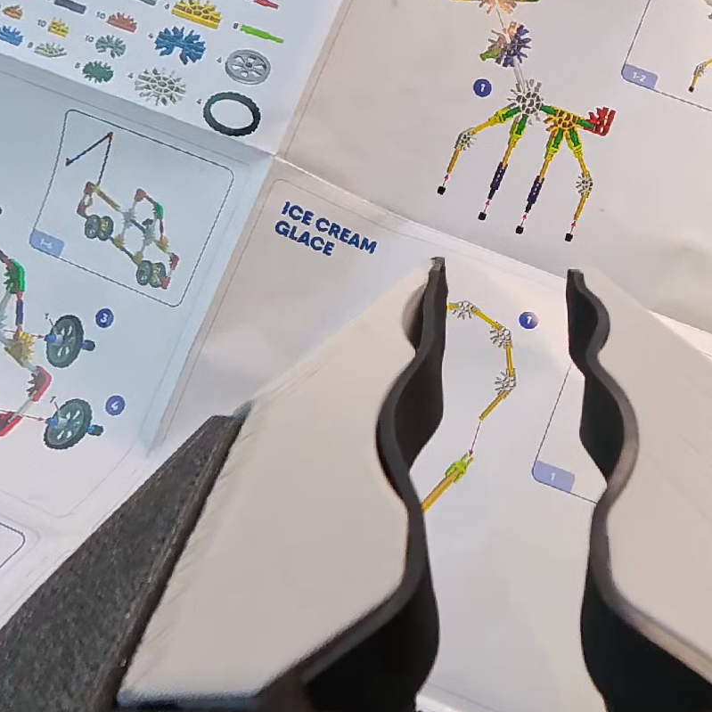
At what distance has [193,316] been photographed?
0.871 ft

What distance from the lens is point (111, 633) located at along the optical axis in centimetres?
7.5

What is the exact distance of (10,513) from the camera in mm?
250

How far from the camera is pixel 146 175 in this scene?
0.274 m

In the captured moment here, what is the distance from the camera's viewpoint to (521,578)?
0.212m

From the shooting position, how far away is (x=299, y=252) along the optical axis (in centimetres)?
26.4

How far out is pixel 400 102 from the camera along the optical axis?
0.265 metres
